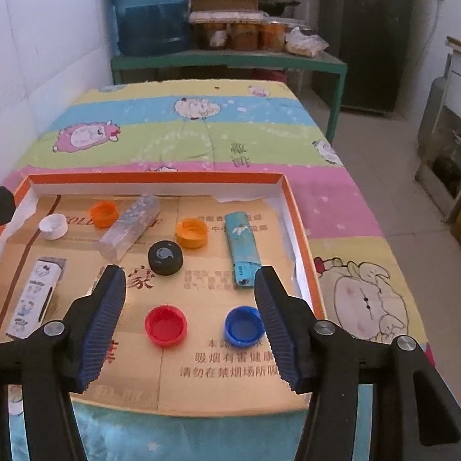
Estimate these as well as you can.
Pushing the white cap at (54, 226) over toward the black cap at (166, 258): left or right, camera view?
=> right
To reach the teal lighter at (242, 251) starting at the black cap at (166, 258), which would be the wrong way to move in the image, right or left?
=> left
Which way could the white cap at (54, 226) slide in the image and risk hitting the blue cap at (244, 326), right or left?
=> right
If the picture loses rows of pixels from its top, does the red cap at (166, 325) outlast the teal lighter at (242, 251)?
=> yes
